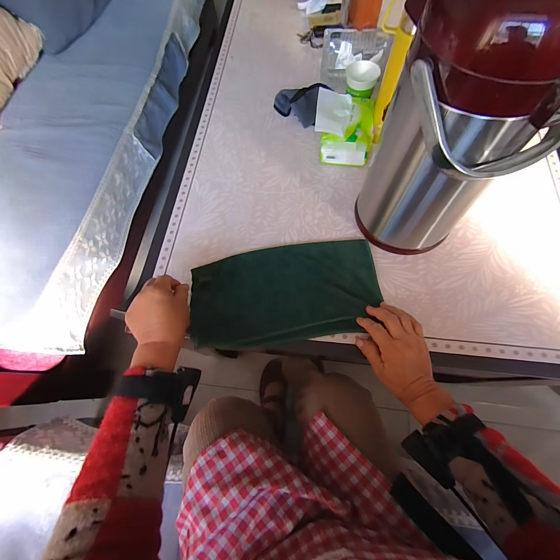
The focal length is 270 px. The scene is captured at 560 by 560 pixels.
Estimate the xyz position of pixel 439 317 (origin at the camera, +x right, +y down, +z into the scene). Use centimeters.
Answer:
(27.7, 6.5, 47.7)

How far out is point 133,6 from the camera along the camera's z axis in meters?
1.119

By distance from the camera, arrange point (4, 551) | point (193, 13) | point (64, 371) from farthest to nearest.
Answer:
1. point (193, 13)
2. point (64, 371)
3. point (4, 551)

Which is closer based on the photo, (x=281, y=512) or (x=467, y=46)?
(x=467, y=46)

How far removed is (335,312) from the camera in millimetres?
493

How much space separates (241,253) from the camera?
534mm

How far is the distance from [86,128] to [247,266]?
851 mm

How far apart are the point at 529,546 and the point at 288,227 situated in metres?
0.518

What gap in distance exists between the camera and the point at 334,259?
52.1 cm

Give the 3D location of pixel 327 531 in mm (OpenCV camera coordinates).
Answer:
(66, 346, 378)

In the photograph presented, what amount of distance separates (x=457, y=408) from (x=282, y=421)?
54.6 centimetres

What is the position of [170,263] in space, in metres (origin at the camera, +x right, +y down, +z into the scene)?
(-0.216, -0.032, 0.543)

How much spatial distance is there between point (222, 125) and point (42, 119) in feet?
2.197

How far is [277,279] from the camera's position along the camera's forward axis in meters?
0.516

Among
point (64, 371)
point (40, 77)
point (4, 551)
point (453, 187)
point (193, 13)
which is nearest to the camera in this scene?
point (453, 187)

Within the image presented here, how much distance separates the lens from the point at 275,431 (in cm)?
74.2

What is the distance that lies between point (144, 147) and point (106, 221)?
0.306m

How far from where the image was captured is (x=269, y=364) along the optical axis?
0.923 metres

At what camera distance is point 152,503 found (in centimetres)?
27.9

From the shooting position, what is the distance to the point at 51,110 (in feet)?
2.971

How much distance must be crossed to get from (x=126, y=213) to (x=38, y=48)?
0.710 meters

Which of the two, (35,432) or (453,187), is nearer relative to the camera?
(453,187)

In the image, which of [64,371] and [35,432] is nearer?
[35,432]
